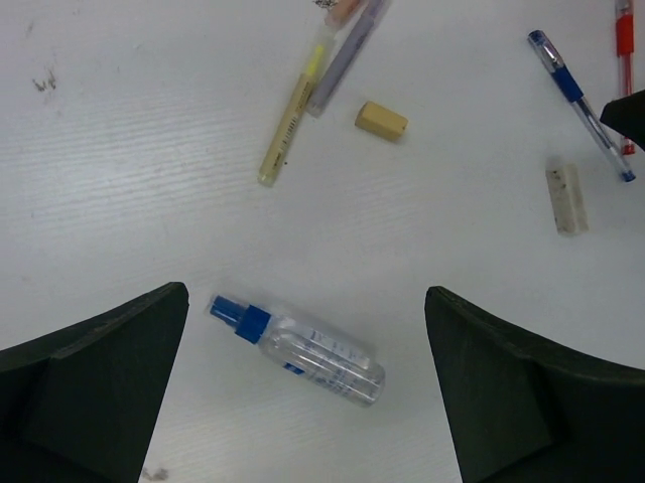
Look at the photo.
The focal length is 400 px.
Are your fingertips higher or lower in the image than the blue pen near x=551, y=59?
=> lower
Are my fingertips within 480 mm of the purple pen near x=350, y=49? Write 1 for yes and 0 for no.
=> 1
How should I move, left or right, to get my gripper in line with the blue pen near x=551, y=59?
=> right
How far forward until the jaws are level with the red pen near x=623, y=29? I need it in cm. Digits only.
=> 26.3
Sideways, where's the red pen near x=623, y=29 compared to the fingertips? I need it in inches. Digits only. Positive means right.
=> 10.0
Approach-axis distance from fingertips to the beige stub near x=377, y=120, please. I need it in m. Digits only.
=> 0.158
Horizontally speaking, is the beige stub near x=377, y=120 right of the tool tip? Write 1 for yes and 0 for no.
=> 1
